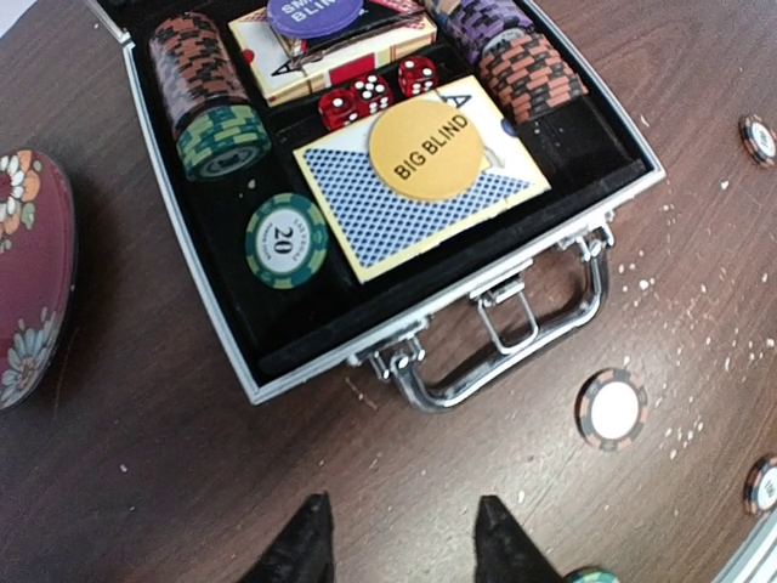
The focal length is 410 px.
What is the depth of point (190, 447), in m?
0.166
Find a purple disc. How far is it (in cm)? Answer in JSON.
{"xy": [295, 18], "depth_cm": 15.4}
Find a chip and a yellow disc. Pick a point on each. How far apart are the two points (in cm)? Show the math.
Chip: pixel (613, 400), depth ~ 17.3 cm
Yellow disc: pixel (425, 142), depth ~ 15.6 cm
Offset across the image ~ 14.3 cm
Depth offset = 17.3 - 15.6 = 1.7 cm
Straight-line distance = sqrt(offset across the image**2 + depth offset**2) = sqrt(14.3**2 + 1.7**2) = 14.4 cm
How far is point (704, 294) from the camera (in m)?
0.185
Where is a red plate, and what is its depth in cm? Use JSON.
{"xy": [46, 300], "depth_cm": 16.4}
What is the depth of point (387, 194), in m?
0.157
